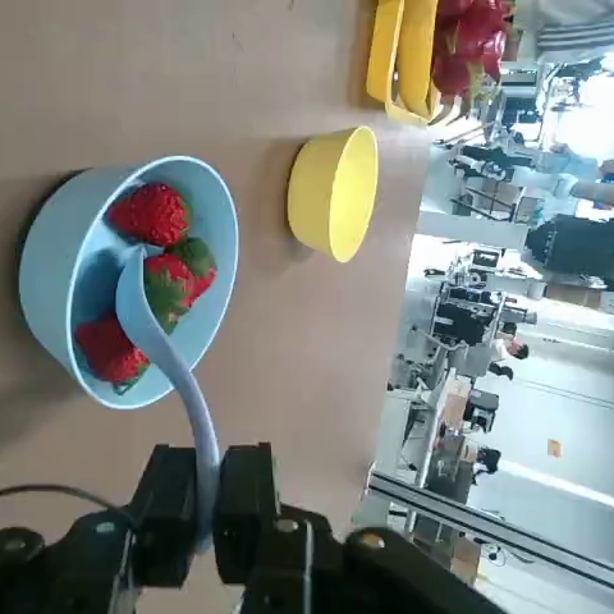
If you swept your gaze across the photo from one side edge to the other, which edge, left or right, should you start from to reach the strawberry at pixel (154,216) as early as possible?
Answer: left
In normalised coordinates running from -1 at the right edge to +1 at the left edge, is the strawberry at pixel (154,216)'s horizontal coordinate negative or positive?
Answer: positive
